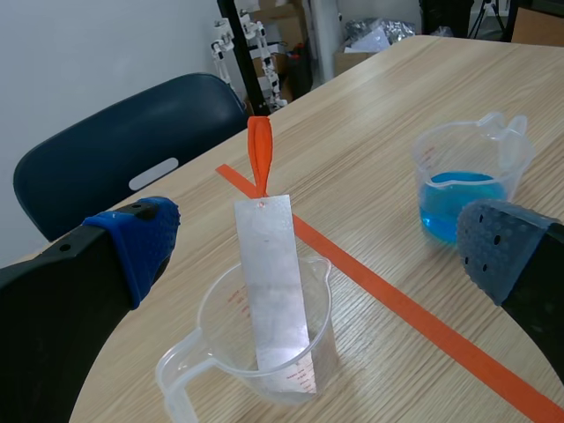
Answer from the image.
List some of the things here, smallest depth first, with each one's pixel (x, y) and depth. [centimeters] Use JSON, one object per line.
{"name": "orange tape strip", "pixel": [536, 406], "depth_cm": 22.7}
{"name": "clear plastic measuring cup", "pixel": [223, 337], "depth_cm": 25.0}
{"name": "blue liquid", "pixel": [440, 209], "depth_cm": 30.8}
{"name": "clear plastic measuring cup", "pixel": [459, 164], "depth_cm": 35.3}
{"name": "dark blue chair", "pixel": [88, 167], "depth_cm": 63.3}
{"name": "cardboard box", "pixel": [531, 27], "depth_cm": 93.9}
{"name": "clear plastic bag", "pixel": [395, 31], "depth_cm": 210.3}
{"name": "cardboard box", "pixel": [344, 62], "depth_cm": 221.1}
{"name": "cardboard box", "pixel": [290, 20], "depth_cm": 229.1}

